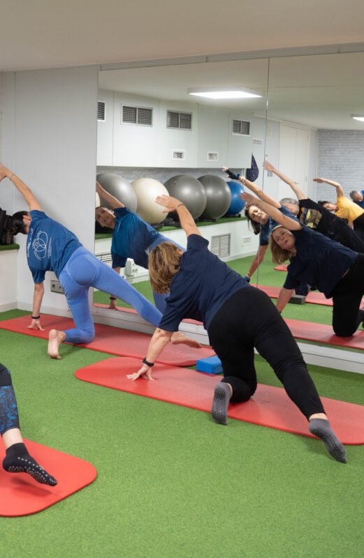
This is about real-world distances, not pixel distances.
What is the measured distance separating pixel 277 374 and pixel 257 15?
1.89 meters

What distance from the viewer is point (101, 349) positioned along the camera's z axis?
173 inches

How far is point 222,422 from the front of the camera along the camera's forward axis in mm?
3109

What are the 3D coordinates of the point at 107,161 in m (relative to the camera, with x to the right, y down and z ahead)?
(-0.61, -0.97, 4.83)

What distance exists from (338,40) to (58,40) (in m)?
1.82

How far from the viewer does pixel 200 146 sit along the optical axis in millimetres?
4438

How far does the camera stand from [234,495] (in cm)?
244

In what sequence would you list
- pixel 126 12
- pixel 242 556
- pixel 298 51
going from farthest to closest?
pixel 298 51
pixel 126 12
pixel 242 556

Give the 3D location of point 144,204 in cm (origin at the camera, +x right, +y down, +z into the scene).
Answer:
(-29, -59, 462)

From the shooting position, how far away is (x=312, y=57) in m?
3.88

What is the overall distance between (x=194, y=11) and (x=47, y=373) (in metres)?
2.39

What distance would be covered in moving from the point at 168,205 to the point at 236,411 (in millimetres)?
1744

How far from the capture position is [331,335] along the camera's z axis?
165 inches

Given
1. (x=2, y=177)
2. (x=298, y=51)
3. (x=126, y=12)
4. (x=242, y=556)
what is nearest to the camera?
(x=242, y=556)

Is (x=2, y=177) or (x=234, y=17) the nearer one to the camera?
(x=234, y=17)

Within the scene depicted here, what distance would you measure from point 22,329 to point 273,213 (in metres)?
2.28

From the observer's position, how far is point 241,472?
2.64m

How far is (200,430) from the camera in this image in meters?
3.07

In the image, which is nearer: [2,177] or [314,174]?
[314,174]

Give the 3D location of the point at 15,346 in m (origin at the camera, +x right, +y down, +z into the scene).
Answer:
(-1.26, 0.51, 4.46)

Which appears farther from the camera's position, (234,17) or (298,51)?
(298,51)

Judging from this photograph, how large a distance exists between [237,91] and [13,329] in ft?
8.56

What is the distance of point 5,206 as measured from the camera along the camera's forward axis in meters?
5.51
